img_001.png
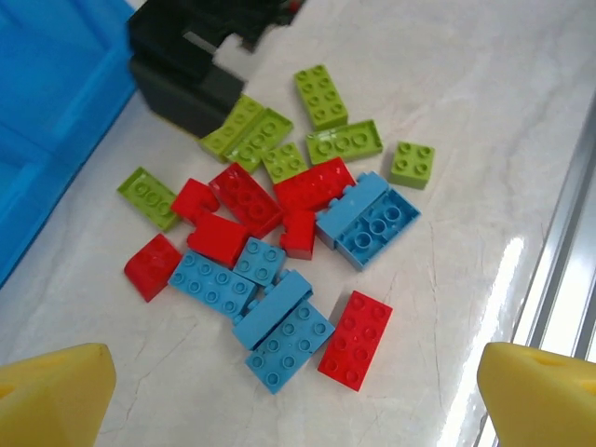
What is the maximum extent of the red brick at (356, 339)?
About 6.3 cm.
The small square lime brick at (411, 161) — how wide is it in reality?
About 3.2 cm.
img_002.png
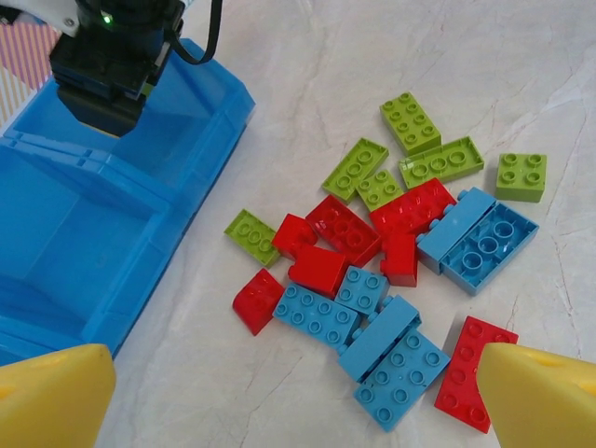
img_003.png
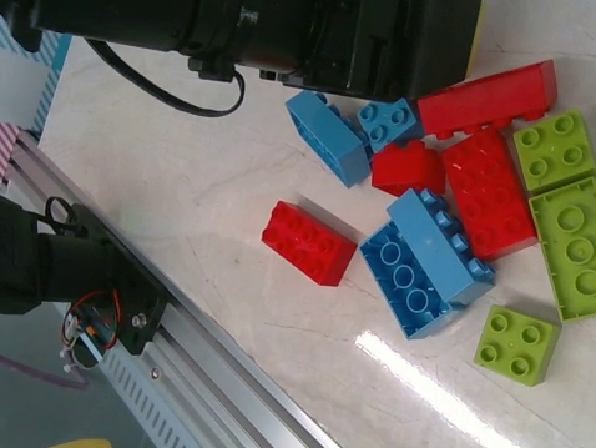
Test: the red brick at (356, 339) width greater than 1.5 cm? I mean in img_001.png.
Yes.
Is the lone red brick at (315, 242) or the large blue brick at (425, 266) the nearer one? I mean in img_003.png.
The large blue brick.
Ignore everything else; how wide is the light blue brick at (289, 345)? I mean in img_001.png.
About 3.1 cm.
